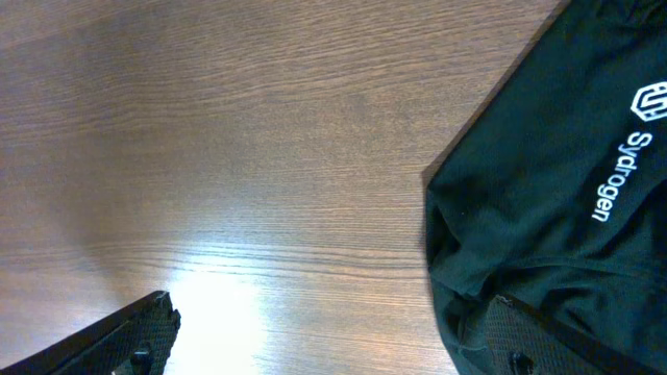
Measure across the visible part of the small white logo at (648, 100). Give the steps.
Real size: about 2.2 cm
Opposite edges: (648, 85), (648, 121)
Size in the image = 121 - 85 = 36 px
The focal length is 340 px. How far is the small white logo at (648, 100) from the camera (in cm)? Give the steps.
Depth = focal length * real size / size in the image = 340 * 2.2 / 36 = 20.8 cm
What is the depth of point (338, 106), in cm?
28.3
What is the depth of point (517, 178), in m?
0.25
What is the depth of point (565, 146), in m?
0.24
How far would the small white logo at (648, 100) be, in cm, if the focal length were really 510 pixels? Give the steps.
Depth = focal length * real size / size in the image = 510 * 2.2 / 36 = 31.2 cm
